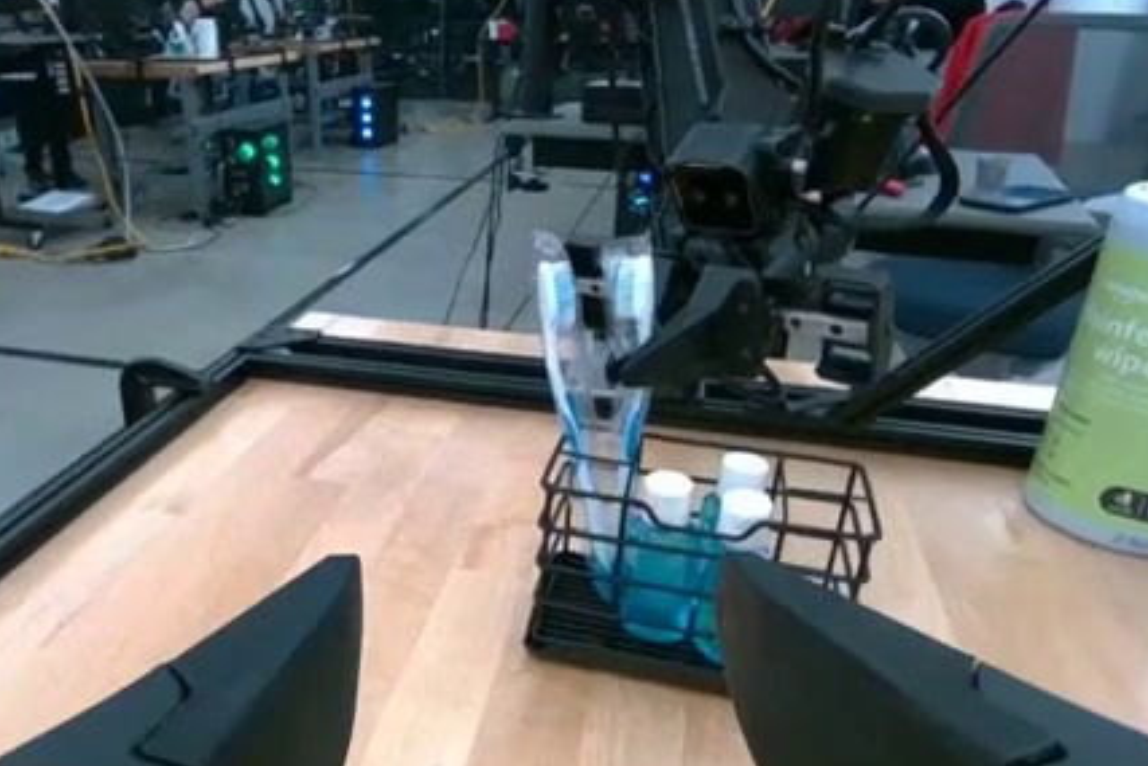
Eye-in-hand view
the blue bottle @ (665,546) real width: 3.7 cm
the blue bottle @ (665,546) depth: 40.3 cm
